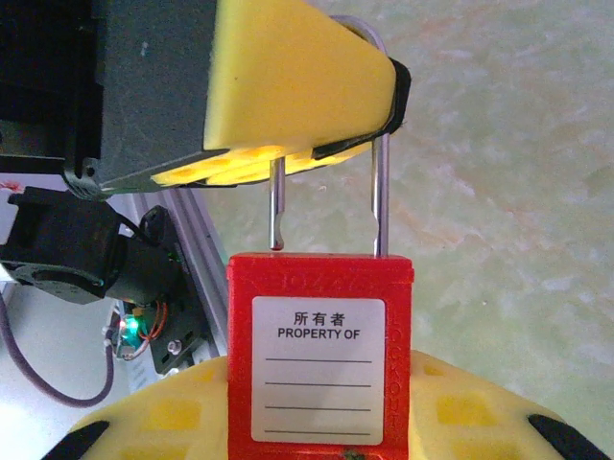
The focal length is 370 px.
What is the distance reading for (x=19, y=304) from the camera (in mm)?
635

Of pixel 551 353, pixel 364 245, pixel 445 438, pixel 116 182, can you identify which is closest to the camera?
pixel 445 438

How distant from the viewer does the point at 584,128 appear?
0.227 meters

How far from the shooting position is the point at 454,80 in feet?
0.963

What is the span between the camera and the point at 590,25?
24.8cm

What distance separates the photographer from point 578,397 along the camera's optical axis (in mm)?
184

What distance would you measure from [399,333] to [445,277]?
180 mm

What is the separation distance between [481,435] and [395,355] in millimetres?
21

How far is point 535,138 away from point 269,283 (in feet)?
0.775

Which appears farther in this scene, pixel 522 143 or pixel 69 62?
pixel 522 143

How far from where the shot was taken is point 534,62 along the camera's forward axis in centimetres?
26.1

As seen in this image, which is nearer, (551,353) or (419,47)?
(551,353)

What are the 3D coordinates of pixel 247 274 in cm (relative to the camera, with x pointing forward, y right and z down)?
(7.9, -1.3, 0.9)

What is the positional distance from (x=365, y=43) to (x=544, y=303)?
7.67 inches

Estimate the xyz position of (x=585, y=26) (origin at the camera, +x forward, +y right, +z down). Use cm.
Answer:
(24.9, 18.6, -13.8)

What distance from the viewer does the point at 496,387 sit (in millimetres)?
73

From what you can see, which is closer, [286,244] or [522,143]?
[522,143]

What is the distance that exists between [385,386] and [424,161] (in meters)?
0.235

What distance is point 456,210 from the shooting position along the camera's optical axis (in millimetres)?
255

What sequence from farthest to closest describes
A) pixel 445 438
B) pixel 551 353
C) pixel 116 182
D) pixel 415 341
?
pixel 415 341 > pixel 551 353 > pixel 116 182 > pixel 445 438

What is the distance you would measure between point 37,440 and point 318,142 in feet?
1.882

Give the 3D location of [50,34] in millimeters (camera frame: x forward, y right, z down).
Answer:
(89, -62, -47)

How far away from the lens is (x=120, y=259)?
1.127 feet
